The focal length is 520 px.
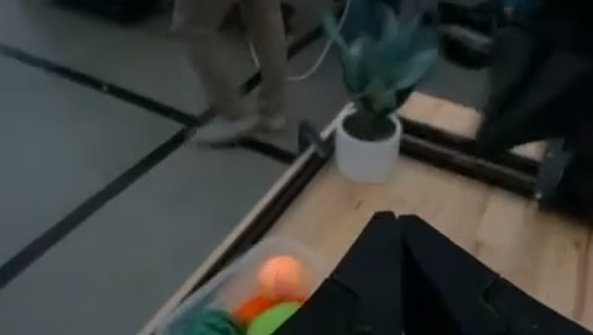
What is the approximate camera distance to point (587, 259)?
25.22 inches

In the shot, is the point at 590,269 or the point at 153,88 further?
the point at 153,88

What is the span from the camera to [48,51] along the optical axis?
2.93 metres

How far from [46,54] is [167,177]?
1316 millimetres

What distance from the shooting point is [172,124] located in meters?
2.40

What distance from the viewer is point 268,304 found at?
550mm

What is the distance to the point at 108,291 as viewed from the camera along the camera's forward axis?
1.68 meters

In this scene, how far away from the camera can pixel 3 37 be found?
3.05 meters

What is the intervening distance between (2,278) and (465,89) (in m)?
2.18

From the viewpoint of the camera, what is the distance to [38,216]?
1.95 m

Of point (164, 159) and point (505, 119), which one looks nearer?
point (505, 119)

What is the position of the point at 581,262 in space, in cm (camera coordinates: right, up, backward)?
(37.3, -12.6, -63.9)

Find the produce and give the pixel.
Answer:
(257,311)

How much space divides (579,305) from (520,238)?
0.377 ft

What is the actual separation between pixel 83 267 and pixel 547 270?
1.53 m

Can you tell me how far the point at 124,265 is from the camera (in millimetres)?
1759

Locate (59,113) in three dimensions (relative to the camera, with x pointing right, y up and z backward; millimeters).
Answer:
(-1078, 249, -2470)
